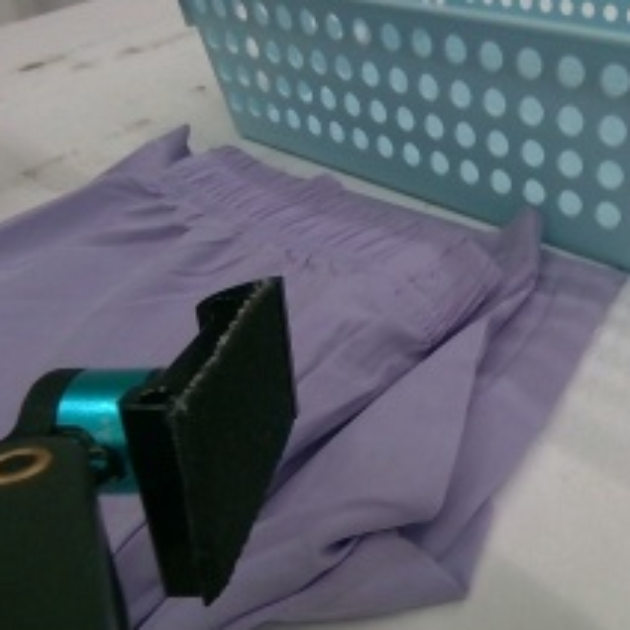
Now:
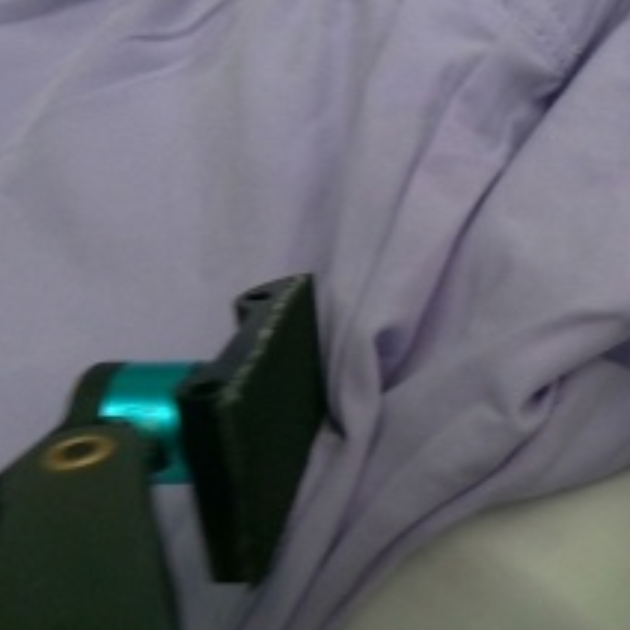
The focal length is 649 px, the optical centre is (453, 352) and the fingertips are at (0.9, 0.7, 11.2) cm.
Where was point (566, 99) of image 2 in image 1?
[429, 360]
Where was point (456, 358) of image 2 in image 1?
[294, 509]
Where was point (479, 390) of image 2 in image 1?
[298, 531]
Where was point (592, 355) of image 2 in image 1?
[388, 530]
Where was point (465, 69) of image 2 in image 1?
[356, 327]
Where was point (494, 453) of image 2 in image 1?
[300, 576]
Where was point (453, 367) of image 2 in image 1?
[290, 513]
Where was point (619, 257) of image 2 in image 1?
[414, 468]
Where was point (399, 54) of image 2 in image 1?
[319, 310]
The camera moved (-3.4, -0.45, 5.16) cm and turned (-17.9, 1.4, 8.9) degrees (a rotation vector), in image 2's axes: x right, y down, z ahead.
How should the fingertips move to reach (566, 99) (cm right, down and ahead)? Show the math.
Same point in image 1: (429, 360)
Lens distortion: small
With the camera's turn undone = (429, 360) rotated by (17.9, -1.4, -8.9) degrees = (397, 157)
Shift in x = 397 − 566 = -169 px
Pixels from centre = 397 − 453 = -56 px
Depth = (focal length × move right − pixels from centre × move ahead) / shift = (649 × (-3.4) − (-56) × 5.16) / (-169) = (-2206.6 − (-288.96)) / (-169) = -1917.64 / (-169) = 11.3 cm
Right of the camera = (x − centre x) × depth / focal length = (566 − 453) × 11.3 / 649 = 2.0 cm
Down from the camera = (y − centre y) × depth / focal length = (99 − 352) × 11.3 / 649 = -4.4 cm
Offset = (right, down, depth) − fingertips = (2.0, -4.4, 11.3) − (0.9, 0.7, 11.2) = (1.1, -5.1, 0.1) cm
Is that point where the fingertips would close? no
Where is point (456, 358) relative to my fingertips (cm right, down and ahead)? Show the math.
Same point in image 1: (294, 509)
Lens distortion: small
With the camera's turn undone = (294, 509) rotated by (17.9, -1.4, -8.9) degrees = (292, 328)
Shift in x = 292 − 456 = -164 px
Pixels from centre = 292 − 453 = -161 px
Depth = (focal length × move right − pixels from centre × move ahead) / shift = (649 × (-3.4) − (-161) × 5.16) / (-164) = (-2206.6 − (-830.76)) / (-164) = -1375.84 / (-164) = 8.4 cm
Right of the camera = (x − centre x) × depth / focal length = (456 − 453) × 8.4 / 649 = 0.0 cm
Down from the camera = (y − centre y) × depth / focal length = (358 − 352) × 8.4 / 649 = 0.1 cm
Offset = (right, down, depth) − fingertips = (0.0, 0.1, 8.4) − (0.9, 0.7, 11.2) = (-0.9, -0.6, -2.8) cm
Is that point where the fingertips would close? maybe
